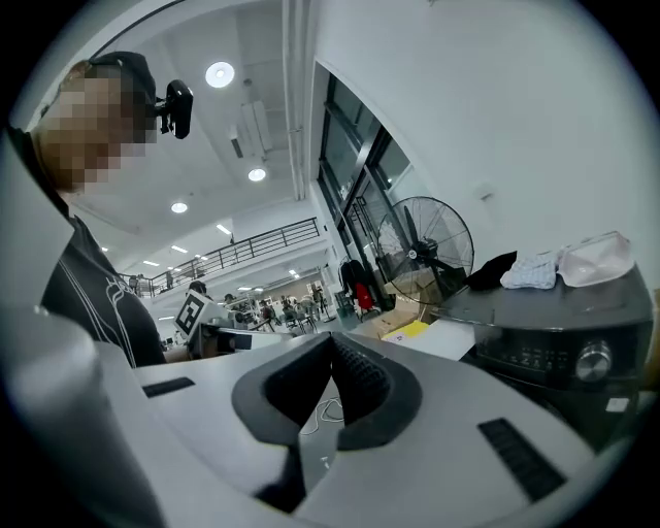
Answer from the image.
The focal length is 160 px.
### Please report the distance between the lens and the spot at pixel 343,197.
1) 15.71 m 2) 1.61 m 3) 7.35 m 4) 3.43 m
4)

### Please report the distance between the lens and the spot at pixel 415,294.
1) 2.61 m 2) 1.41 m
2)

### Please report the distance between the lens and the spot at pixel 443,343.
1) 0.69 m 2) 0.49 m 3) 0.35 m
3)

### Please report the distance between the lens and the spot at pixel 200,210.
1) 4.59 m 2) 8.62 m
1)

